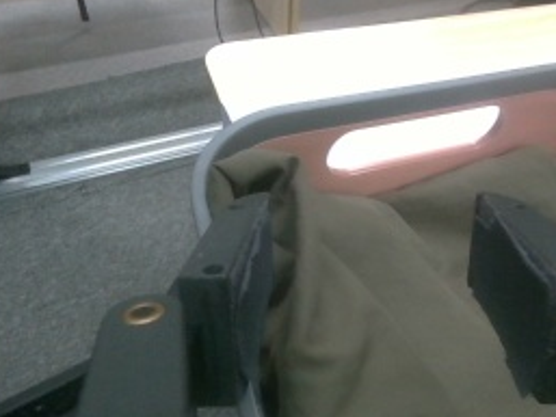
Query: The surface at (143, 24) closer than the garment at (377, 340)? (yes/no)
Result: No.
